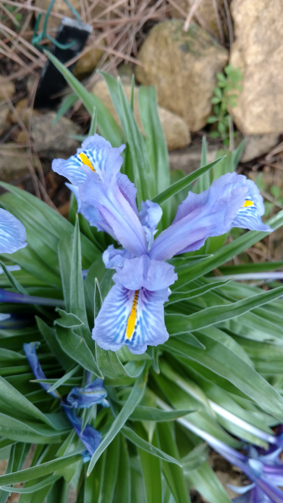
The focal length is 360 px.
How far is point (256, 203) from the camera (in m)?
0.17
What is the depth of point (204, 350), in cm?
16.3
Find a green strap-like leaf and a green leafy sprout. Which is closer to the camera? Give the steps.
Green strap-like leaf: pixel (132, 140), depth ≈ 18.6 cm
Green leafy sprout: pixel (224, 101), depth ≈ 27.5 cm
Comparison: 18.6 < 27.5
Closer to the camera: green strap-like leaf
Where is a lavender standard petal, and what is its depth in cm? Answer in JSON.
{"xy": [210, 216], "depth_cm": 13.2}
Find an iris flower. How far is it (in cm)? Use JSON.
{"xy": [140, 244], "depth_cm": 14.4}
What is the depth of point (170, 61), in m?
0.27
